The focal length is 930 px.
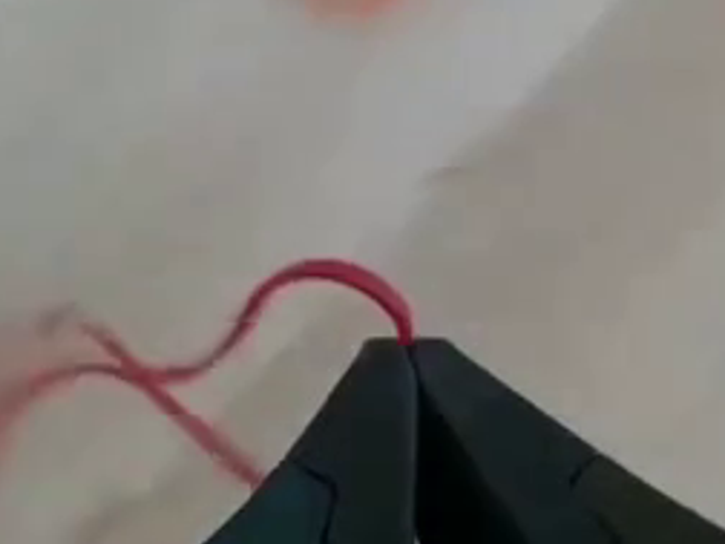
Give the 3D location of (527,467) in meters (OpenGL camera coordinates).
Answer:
(0.013, -0.015, -0.074)

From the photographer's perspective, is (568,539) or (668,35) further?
(668,35)

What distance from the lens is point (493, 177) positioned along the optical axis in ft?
0.660

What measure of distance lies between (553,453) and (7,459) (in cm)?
13.5

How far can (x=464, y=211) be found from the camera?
0.657 feet

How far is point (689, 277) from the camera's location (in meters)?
0.215

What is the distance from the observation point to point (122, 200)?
181 mm

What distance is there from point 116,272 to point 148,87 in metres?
0.037

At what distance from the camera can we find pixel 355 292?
0.195m

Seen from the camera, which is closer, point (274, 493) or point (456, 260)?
point (274, 493)

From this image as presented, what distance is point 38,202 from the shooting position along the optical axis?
177 millimetres

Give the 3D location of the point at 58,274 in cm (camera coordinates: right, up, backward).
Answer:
(-5.9, -0.1, -17.9)

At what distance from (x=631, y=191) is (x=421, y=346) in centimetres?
12.1

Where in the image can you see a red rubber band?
[300, 274]

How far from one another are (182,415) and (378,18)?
0.297 ft

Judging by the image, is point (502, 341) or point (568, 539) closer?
point (568, 539)

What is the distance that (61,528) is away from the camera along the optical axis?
0.183m

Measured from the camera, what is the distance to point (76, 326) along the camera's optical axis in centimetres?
18.1
